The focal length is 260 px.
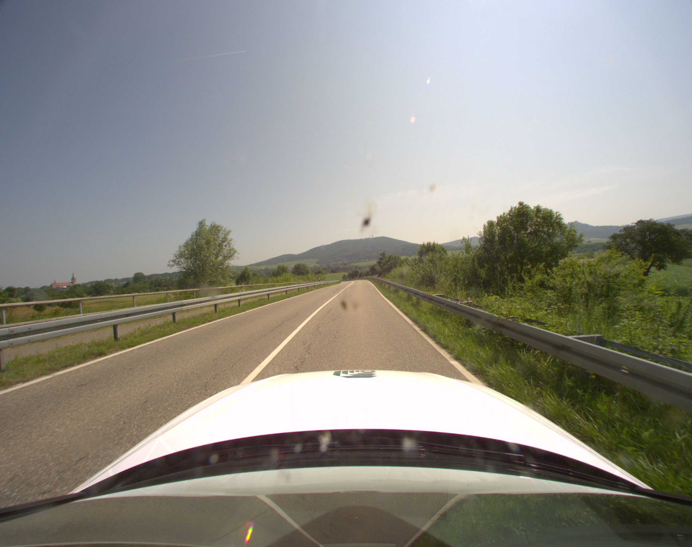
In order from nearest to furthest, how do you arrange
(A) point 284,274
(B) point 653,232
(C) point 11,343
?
(C) point 11,343 → (A) point 284,274 → (B) point 653,232

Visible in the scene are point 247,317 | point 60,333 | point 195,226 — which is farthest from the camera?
point 195,226

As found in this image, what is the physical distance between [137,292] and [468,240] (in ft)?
56.2

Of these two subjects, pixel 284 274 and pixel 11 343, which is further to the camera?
pixel 284 274

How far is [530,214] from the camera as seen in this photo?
459 inches

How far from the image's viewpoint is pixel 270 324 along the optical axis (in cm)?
745

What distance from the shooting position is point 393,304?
11329 mm

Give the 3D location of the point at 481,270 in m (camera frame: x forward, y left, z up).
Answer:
(14.69, -7.42, 0.09)

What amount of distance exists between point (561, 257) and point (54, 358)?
16747 mm

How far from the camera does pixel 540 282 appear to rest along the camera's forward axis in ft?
34.8

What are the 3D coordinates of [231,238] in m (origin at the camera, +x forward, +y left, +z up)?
(28.23, 13.04, 3.57)

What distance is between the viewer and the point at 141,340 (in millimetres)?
5916

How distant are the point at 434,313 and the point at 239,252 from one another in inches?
1018

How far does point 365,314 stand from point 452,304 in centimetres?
321

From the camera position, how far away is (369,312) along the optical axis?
9.24 metres

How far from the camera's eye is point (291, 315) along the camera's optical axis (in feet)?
29.7

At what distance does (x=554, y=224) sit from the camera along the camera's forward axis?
11.4m

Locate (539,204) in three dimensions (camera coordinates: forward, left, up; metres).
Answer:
(11.92, -8.71, 3.04)

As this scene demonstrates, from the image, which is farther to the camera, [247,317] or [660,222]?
[660,222]

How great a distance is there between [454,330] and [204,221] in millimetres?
25766

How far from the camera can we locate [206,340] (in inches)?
232

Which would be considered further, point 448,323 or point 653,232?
point 653,232

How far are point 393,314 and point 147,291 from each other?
11114 millimetres
